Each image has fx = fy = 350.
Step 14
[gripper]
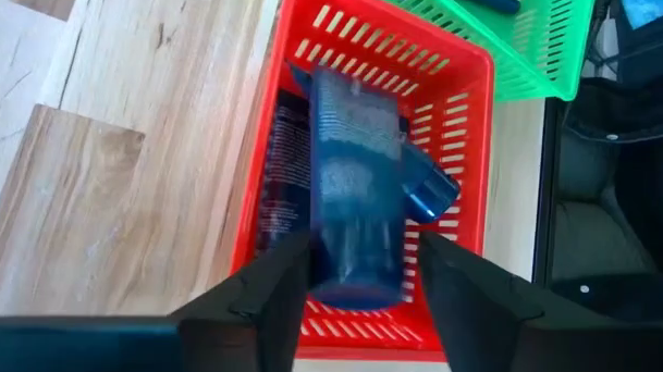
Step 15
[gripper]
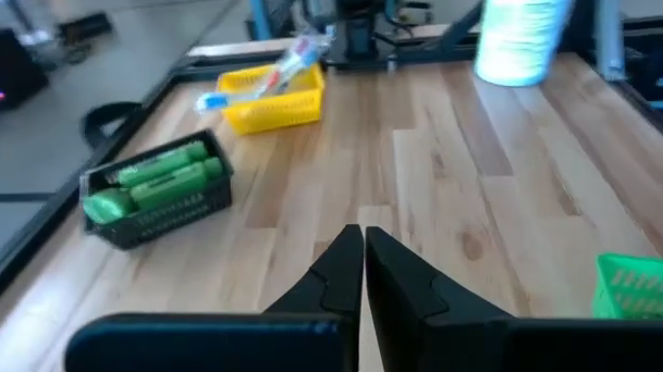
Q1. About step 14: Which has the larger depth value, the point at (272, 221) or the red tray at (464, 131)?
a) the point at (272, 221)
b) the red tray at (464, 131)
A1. b

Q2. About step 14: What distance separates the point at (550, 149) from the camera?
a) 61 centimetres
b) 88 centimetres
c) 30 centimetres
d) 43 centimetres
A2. c

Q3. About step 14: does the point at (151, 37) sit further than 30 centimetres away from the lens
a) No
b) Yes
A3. a

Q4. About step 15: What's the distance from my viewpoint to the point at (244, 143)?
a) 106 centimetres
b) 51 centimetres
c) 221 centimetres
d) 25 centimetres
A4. b

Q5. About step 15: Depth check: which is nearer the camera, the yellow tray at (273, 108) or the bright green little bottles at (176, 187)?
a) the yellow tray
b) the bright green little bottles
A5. b

